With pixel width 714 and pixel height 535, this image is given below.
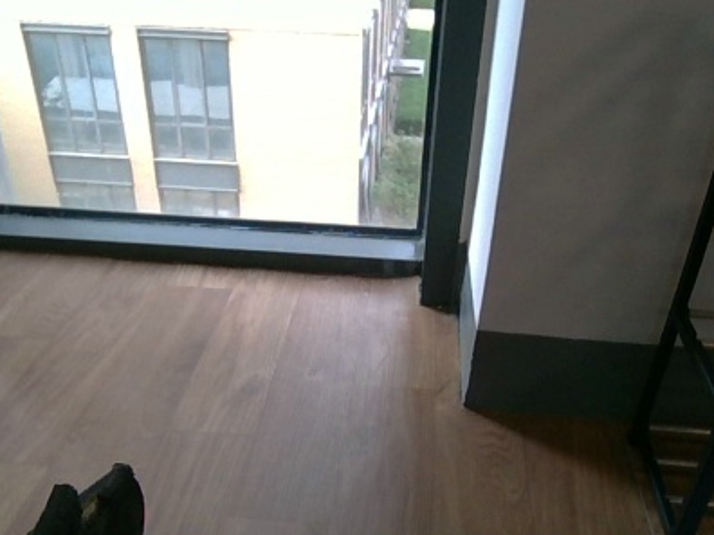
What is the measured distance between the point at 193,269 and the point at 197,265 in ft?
0.05

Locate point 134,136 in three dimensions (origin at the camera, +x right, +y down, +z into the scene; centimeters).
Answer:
(-37.1, -21.7, 123.0)

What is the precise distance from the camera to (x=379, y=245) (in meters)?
1.19

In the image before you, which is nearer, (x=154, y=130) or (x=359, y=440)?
(x=359, y=440)

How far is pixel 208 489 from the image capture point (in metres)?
0.75

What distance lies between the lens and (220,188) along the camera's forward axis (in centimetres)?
125.2

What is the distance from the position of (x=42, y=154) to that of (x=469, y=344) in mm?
847

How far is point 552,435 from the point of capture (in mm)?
821

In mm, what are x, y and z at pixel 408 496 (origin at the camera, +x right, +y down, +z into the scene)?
(54, 242, 742)

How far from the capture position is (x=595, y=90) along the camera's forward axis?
25.39 inches

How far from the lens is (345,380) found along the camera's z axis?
3.017 feet

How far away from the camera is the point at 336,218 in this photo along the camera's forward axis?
1.24m

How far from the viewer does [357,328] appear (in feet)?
3.37

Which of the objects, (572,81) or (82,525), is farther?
(572,81)

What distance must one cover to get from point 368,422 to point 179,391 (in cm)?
24.4

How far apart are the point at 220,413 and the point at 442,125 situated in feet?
1.51

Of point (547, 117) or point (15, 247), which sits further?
point (15, 247)

